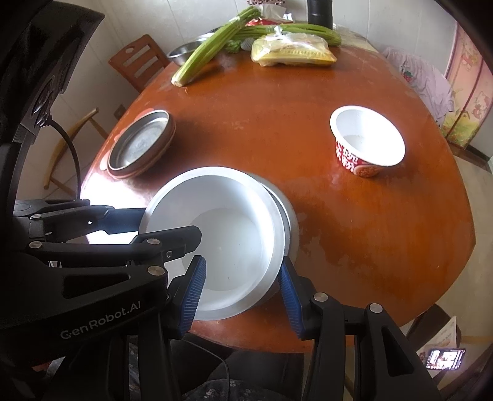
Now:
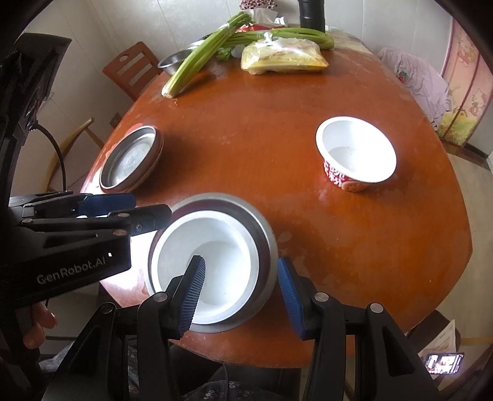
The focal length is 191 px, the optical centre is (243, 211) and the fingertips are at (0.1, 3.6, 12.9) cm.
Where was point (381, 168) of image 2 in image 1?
[392, 153]
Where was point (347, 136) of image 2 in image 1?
[357, 125]
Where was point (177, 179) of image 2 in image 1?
[189, 161]
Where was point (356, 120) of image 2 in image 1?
[366, 110]
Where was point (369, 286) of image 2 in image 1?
[381, 269]
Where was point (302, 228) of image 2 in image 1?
[317, 209]
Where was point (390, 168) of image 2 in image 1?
[400, 154]
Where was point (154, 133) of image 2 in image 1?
[166, 116]
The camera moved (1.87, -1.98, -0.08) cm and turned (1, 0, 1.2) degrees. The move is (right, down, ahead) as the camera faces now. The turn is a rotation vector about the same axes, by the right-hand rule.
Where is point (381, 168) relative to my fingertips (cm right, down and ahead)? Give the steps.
In image 1: (392, 153)
Lens distortion: too large to triangulate
Depth by eye ≈ 19.2 cm
Right of the camera ≈ 17.6 cm
Down from the camera ≈ -5.5 cm
Offset = (right, down, depth) − fingertips = (17.6, -5.5, 19.2) − (0.1, 3.6, 12.9) = (17.5, -9.1, 6.3) cm
Between the fingers? no
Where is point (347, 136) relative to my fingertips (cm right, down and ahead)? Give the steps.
In image 1: (357, 125)
Lens distortion: too large to triangulate
Depth by eye ≈ 22.7 cm
Right of the camera ≈ 14.8 cm
Down from the camera ≈ -10.6 cm
Offset = (right, down, depth) − fingertips = (14.8, -10.6, 22.7) − (0.1, 3.6, 12.9) = (14.7, -14.2, 9.8) cm
Between the fingers? no
